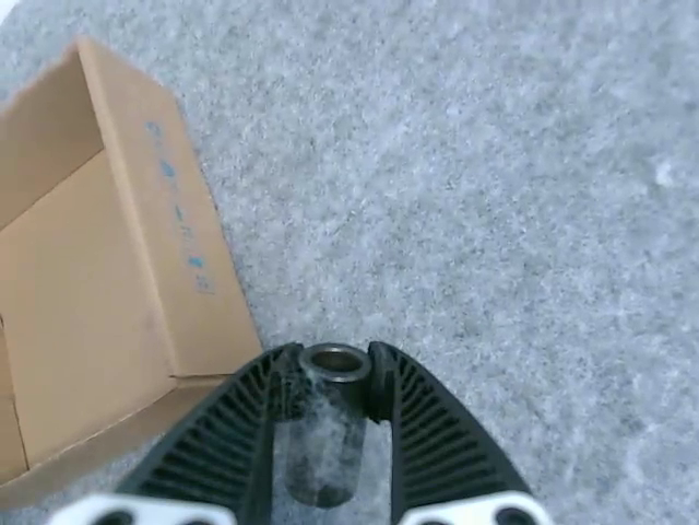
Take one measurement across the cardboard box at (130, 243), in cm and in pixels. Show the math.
Actual span ≈ 16.2 cm
Edges: (130, 67), (130, 446)
Apparent span = 446 - 67 = 379 px
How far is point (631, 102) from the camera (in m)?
0.168
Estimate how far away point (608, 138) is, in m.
0.168
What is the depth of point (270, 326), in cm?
20.4
